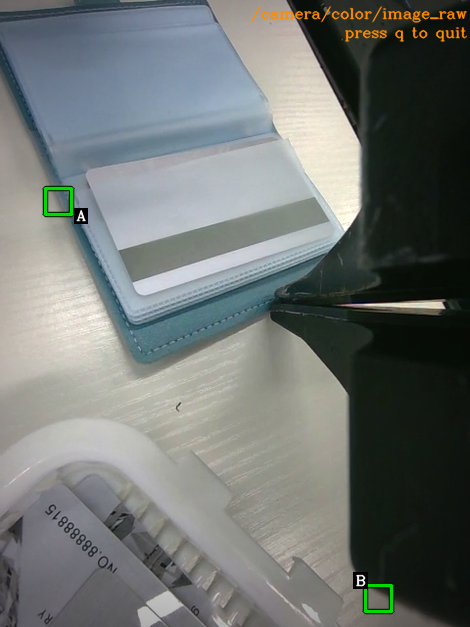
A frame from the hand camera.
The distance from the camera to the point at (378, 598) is 12.7 cm.
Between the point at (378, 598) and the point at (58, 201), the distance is 17.9 cm.
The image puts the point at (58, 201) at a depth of 14.1 cm.
